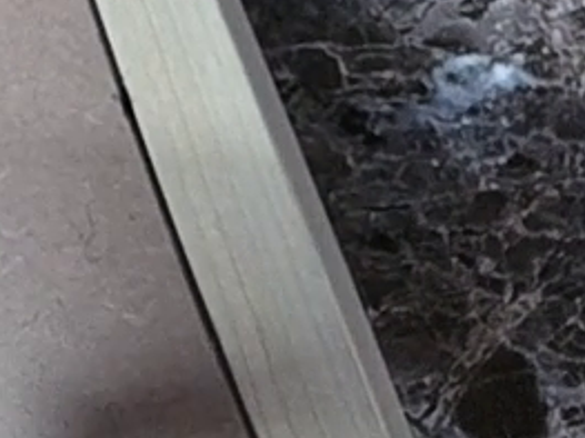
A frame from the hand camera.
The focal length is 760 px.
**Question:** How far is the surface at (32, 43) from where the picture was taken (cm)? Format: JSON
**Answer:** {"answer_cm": 11.6}

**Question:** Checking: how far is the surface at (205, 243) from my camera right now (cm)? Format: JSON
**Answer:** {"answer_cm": 10.9}

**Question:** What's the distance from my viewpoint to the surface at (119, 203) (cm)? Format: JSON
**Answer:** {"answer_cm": 11.4}

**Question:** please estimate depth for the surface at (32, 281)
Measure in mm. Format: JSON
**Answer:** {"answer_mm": 114}

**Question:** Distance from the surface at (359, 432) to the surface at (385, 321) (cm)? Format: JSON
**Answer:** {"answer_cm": 2.7}

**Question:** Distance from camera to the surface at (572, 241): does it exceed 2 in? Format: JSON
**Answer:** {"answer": true}

